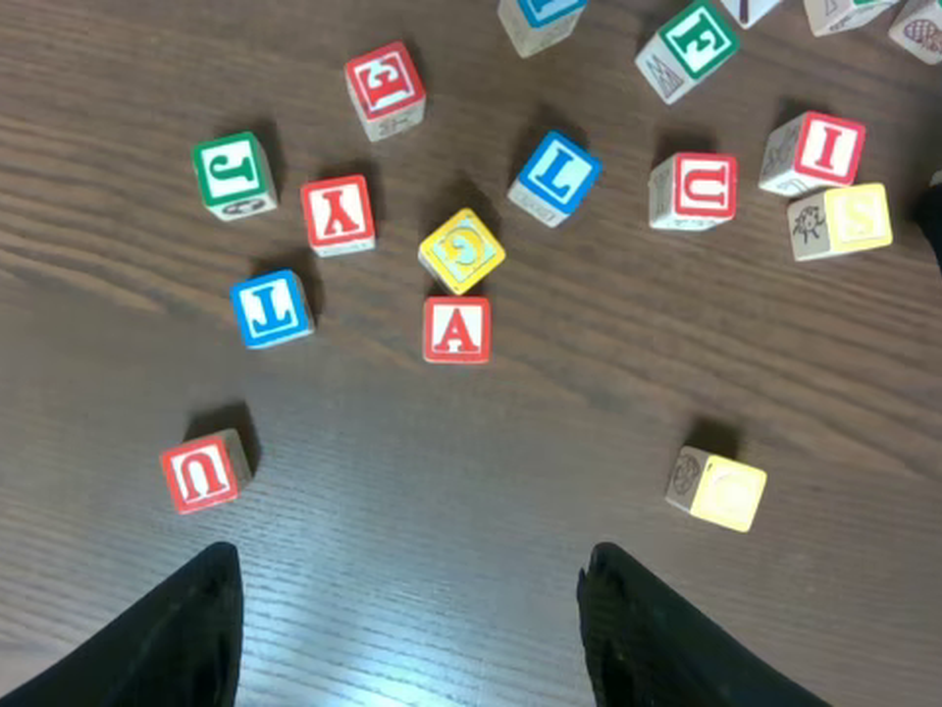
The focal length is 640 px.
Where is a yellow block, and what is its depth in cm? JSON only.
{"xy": [462, 252], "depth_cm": 29.7}
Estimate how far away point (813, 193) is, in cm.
31.3
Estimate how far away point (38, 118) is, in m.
0.322
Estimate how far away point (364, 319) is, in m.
0.326
